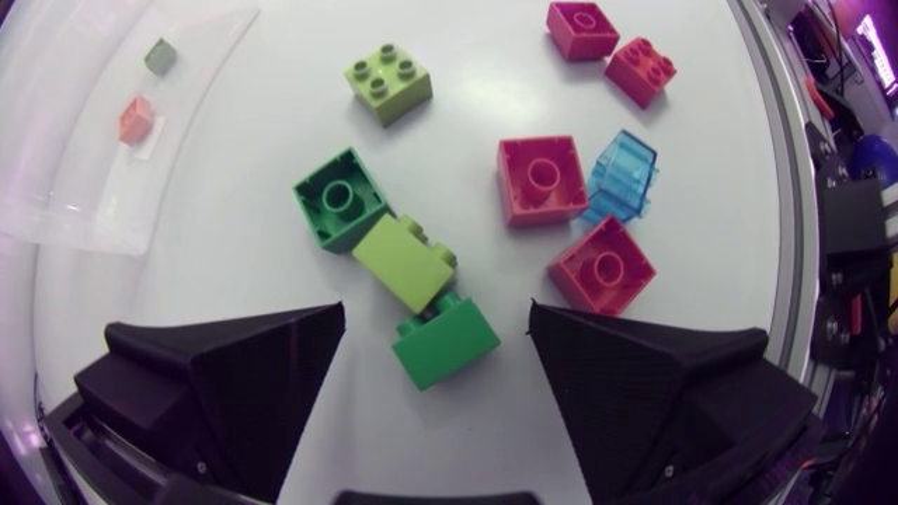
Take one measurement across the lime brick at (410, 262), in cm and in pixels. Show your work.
Physical size ≈ 3.1 cm
Edges: (372, 227), (439, 288)
Size in pixels = √((439 − 372)² + (288 − 227)²) = 91 px
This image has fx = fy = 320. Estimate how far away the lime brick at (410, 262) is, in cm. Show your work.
Depth = focal length × physical size ÷ size in pixels = 320 × 3.1 ÷ 91 = 10.9 cm
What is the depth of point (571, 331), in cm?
7.4
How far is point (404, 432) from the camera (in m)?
0.120
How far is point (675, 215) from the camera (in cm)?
12.9
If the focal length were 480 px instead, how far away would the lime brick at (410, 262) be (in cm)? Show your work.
Depth = focal length × physical size ÷ size in pixels = 480 × 3.1 ÷ 91 = 16.4 cm
